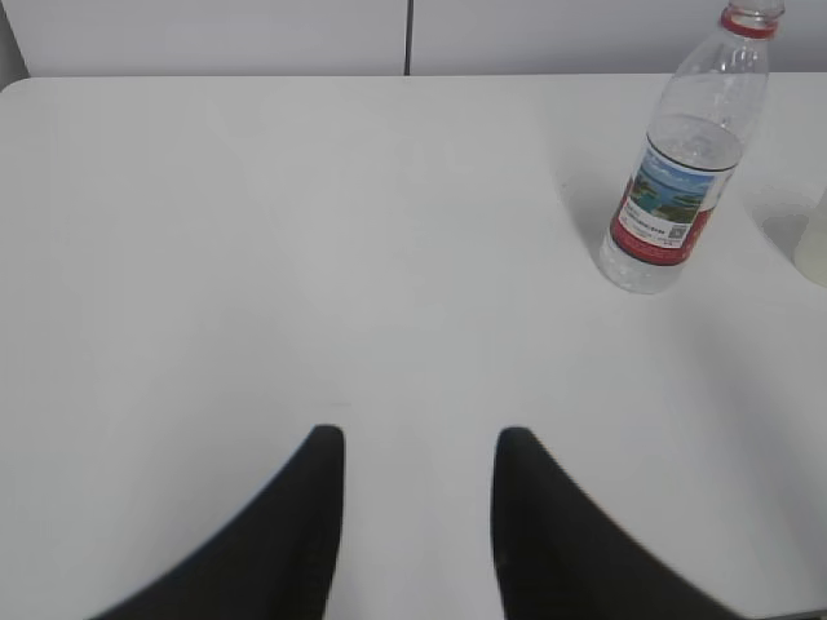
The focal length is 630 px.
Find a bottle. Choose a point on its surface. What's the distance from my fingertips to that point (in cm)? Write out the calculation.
Where the fingertips would meet: at (427, 476), depth ≈ 12.0 cm
Bottle: at (680, 162), depth ≈ 41.0 cm
Forward = object depth - fingertip depth = 41.0 - 12.0 = 29.0 cm
Right of the fingertips ≈ 16.8 cm
Down from the fingertips ≈ -11.6 cm
Distance = √(forward² + right² + down²) = √(29.0² + 16.8² + (-11.6)²) = 35.5 cm
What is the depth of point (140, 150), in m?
0.580
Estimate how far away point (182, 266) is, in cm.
48.0
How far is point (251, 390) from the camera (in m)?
0.408
